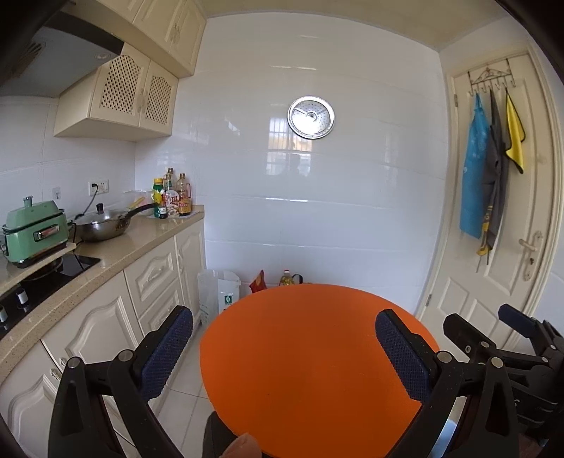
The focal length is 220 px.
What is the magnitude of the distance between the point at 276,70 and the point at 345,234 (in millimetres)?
1301

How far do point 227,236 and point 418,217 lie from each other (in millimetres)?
1465

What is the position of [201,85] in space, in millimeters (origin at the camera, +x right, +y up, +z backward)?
(-607, 1156, -1265)

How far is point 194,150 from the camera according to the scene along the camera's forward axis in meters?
1.426

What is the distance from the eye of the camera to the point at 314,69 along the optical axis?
1.217 m

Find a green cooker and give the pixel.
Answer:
[34, 231]

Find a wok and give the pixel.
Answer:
(102, 227)

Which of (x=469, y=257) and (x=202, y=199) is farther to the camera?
(x=202, y=199)

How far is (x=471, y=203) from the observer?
0.945m

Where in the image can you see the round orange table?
(310, 352)

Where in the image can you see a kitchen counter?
(116, 250)

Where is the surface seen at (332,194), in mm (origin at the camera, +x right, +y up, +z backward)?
(331, 331, -1490)

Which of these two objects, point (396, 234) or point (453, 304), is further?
point (396, 234)

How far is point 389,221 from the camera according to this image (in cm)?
152.5

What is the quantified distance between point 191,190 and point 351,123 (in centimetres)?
124.0

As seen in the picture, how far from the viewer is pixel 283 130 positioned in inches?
54.01

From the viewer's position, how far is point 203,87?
1.271 m

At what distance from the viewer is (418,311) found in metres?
1.642

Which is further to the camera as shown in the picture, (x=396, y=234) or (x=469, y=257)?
(x=396, y=234)

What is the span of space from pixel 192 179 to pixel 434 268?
1981 mm

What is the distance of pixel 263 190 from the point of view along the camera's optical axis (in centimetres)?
150.4
